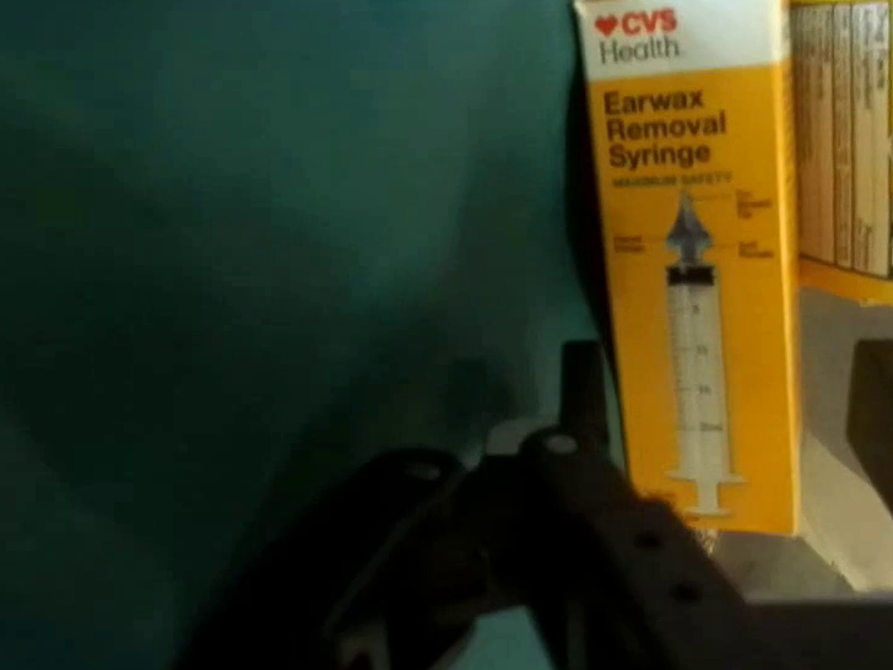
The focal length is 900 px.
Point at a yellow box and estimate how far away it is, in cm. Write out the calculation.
Position in the image: (682, 38)
Endpoints: (607, 264), (794, 242)
Apparent span = sqrt((794 - 607)^2 + (264 - 242)^2) = 188 px
True span: about 4.3 cm
Distance = focal length * true span / apparent span = 900 * 4.3 / 188 = 20.6 cm
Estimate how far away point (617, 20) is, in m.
0.195
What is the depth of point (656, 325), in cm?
21.7
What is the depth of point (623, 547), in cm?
9.5
